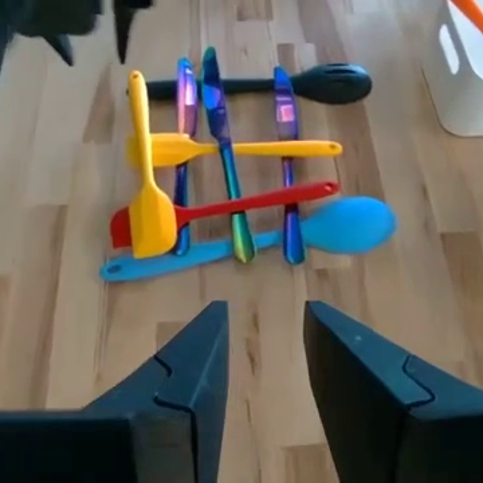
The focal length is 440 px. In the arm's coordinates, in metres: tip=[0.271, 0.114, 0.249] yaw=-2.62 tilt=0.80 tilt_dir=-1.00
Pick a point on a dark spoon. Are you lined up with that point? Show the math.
Dark spoon: at (332, 85)
Spot straight below the gripper: (260, 403)
Gap right in the picture: about 0.086 m
Gap up in the picture: about 0.321 m
Picture right, in the arm's axes = (cos(yaw), sin(yaw)) = (cos(-2.62), sin(-2.62)) = (-0.867, -0.498)
Picture up, in the arm's axes = (-sin(yaw), cos(yaw)) = (0.498, -0.867)
Move = gap right * picture right + gap up * picture up = 0.086 * (-0.867, -0.498) + 0.321 * (0.498, -0.867) = (0.085, -0.321) m
Goal = tip + move = (0.271, 0.114) + (0.085, -0.321) = (0.356, -0.207) m
Length of the move = sqrt(0.085^2 + (-0.321)^2) = 0.332 m
Lined up (within 0.02 m)? 0.332 >= 0.02, so no
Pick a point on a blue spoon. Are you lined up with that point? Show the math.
Blue spoon: at (350, 224)
Spot straight below the gripper: (260, 403)
Gap right in the picture: about 0.088 m
Gap up in the picture: about 0.156 m
Picture right, in the arm's axes = (cos(yaw), sin(yaw)) = (cos(-2.62), sin(-2.62)) = (-0.867, -0.498)
Picture up, in the arm's axes = (-sin(yaw), cos(yaw)) = (0.498, -0.867)
Move = gap right * picture right + gap up * picture up = 0.088 * (-0.867, -0.498) + 0.156 * (0.498, -0.867) = (0.001, -0.179) m
Goal = tip + move = (0.271, 0.114) + (0.001, -0.179) = (0.272, -0.065) m
Length of the move = sqrt(0.001^2 + (-0.179)^2) = 0.179 m
Lined up (within 0.02 m)? 0.179 >= 0.02, so no
